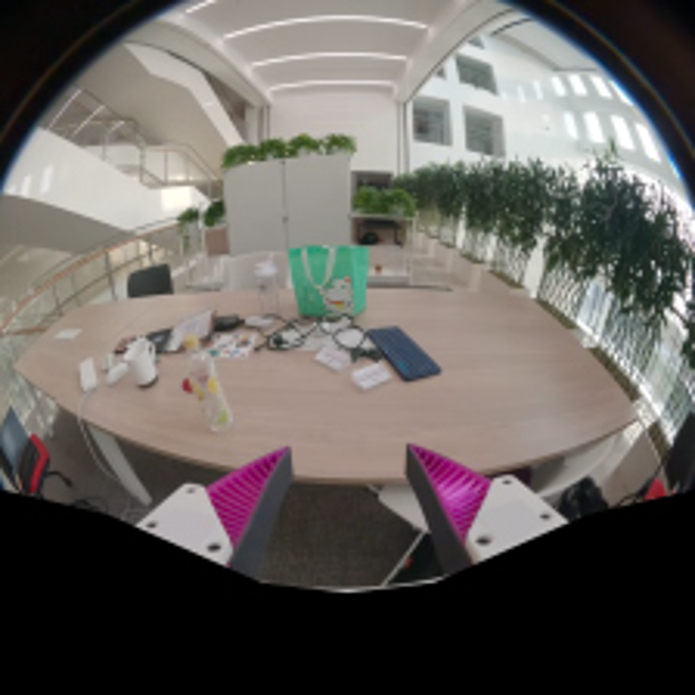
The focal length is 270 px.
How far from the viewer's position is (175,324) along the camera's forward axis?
0.99 metres

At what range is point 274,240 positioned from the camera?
3136 mm

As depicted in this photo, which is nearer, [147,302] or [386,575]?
[386,575]

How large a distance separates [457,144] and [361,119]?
263.0cm

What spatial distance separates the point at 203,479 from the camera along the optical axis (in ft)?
3.89

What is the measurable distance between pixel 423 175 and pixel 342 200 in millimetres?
2754

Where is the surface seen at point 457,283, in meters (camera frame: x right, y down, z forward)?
(1.624, -0.918, 3.709)

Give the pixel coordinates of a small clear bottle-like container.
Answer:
(212, 395)

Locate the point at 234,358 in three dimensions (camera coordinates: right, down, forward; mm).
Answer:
(-344, 37, 775)

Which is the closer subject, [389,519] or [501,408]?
[501,408]

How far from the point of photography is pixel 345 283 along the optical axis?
0.92 m

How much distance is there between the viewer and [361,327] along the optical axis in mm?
938

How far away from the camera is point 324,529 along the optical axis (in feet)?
3.30

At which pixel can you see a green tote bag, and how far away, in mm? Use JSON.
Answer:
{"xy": [330, 277], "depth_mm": 922}

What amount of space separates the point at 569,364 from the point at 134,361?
1368mm

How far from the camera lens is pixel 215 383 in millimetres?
477

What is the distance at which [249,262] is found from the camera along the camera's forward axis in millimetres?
1351

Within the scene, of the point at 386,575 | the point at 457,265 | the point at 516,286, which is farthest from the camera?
the point at 457,265

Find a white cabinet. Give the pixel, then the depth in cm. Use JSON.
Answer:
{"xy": [286, 209], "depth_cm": 293.6}

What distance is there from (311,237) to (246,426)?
2.99 metres
